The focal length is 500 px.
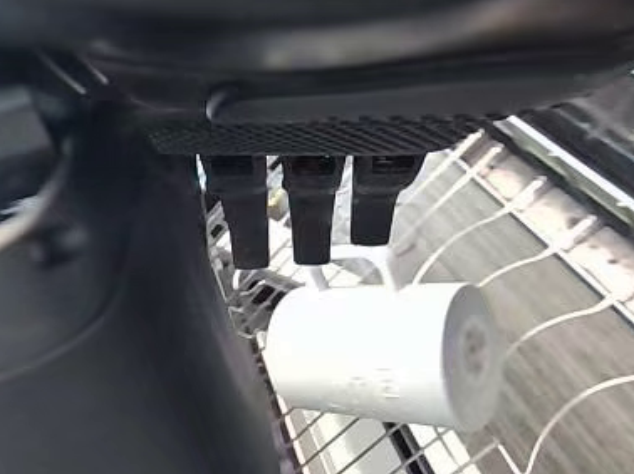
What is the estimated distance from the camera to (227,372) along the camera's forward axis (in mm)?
65

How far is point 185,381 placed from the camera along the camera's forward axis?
0.057 meters

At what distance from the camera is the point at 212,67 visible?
0.177 ft

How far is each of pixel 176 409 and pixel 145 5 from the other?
0.138ft

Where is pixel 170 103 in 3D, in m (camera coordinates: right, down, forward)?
(-0.018, -0.016, 0.059)

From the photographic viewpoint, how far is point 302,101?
0.062 metres

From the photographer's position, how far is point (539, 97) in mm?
63

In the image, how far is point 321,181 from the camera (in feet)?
0.508

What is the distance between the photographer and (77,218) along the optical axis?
46mm

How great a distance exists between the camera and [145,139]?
0.057 meters

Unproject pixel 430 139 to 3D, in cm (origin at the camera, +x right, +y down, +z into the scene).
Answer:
(1.8, -1.6, 8.1)

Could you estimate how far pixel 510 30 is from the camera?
5.3 centimetres

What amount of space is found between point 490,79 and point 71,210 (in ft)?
0.158

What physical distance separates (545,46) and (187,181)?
0.044 m

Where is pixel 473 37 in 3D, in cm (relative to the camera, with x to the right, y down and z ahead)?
(1.7, -2.1, 5.4)

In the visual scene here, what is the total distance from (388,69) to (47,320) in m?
0.044

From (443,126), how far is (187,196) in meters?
0.041

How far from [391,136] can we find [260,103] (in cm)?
2.7
